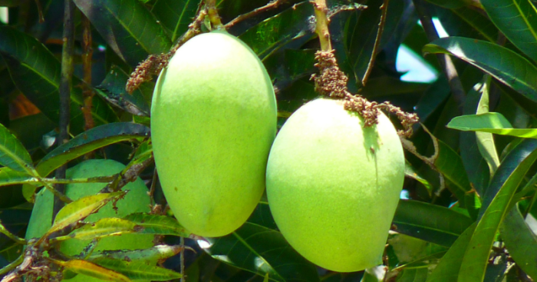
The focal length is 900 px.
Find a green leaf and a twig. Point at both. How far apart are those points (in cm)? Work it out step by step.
Green leaf: pixel (90, 144), depth ≈ 56.4 cm
Twig: pixel (87, 73), depth ≈ 65.4 cm
Difference across the image ≈ 5.5 cm
Depth difference = 65.4 − 56.4 = 9.0 cm
Straight-line distance = √(difference across the image² + depth difference²) = √(5.5² + 9.0²) = 10.5 cm
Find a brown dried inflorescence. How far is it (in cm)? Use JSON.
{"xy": [357, 101], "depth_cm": 47.7}
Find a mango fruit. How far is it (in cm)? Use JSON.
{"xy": [212, 133], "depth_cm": 46.9}
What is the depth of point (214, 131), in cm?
46.9
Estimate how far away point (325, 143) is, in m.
0.462
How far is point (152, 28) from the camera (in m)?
0.594
